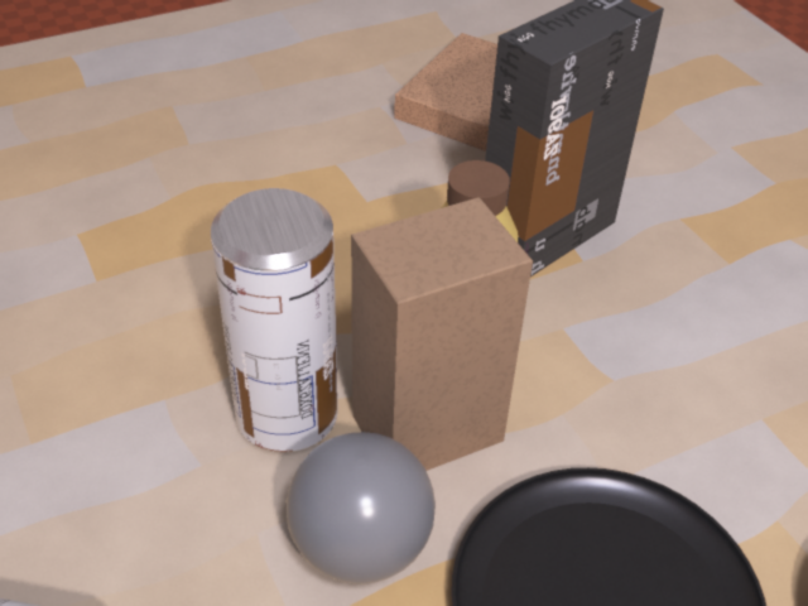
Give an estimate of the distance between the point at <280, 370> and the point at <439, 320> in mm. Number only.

83

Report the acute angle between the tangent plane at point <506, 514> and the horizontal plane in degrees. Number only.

24

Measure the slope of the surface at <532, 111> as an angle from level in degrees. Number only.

90

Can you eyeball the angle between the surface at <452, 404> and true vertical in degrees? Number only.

0

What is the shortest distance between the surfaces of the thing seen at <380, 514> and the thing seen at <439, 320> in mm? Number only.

5

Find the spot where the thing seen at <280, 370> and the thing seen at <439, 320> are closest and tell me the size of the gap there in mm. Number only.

8

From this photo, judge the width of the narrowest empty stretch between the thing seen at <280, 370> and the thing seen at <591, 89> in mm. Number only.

139

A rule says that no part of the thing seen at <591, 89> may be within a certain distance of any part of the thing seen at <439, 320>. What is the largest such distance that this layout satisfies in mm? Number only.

83

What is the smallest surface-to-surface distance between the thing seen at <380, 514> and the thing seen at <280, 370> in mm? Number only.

28

